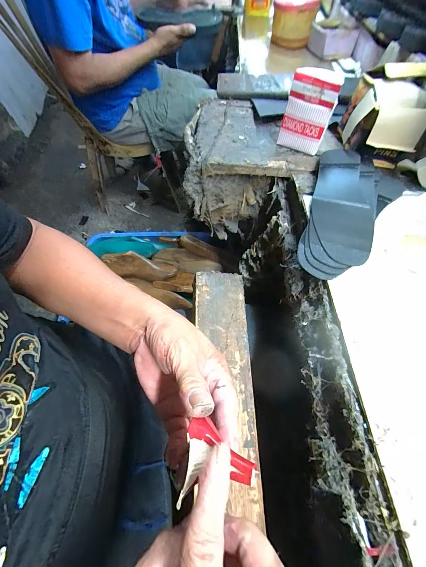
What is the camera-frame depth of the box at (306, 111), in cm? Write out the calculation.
Edge pixels: (321, 68), (298, 151)
Physical size across the line of sight ≈ 14.3 cm
Apparent size = √((321 − 298)² + (151 − 68)²) = 86 px
Focal length ≈ 260 px
Depth = focal length × physical size ÷ apparent size = 260 × 14.3 ÷ 86 = 43.2 cm
